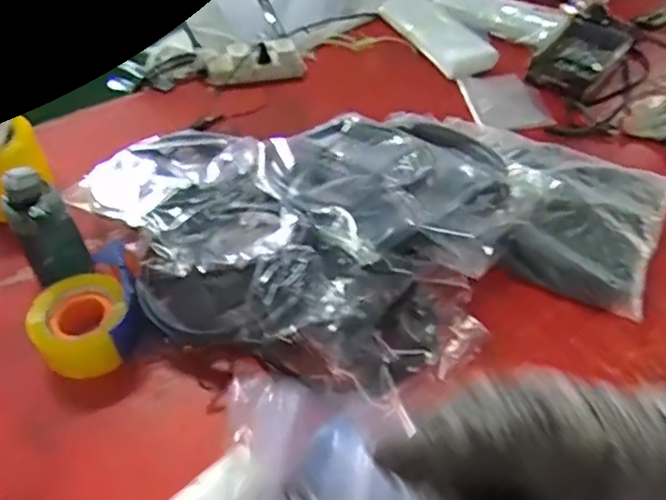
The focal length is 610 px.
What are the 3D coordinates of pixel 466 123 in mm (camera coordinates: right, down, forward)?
(227, -216, 1034)

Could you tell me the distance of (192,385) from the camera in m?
0.72

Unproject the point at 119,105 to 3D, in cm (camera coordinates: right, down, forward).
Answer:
(-38.8, -26.3, 110.5)

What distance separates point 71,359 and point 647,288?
71.5cm

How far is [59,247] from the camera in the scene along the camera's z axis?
0.74 m

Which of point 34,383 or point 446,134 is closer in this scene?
point 34,383

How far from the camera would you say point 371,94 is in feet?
3.79

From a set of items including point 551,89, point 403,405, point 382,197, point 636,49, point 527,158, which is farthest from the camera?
point 636,49

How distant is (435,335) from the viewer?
2.442ft

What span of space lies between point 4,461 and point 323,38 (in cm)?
90.5

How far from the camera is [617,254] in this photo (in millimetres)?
789

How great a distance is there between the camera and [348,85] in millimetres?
1165

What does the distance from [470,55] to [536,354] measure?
0.60m

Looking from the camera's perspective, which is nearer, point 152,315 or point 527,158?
point 152,315

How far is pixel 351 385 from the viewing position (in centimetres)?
69.1

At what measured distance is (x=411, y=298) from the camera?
0.79 meters

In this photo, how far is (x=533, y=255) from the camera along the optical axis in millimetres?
808

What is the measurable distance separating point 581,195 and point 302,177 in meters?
0.39

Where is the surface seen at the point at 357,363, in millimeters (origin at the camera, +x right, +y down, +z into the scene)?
(28, 131, 704)

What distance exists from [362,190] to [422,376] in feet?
0.79

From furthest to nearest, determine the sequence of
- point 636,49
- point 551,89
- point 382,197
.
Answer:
point 636,49 → point 551,89 → point 382,197

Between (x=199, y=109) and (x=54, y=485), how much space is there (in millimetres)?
656
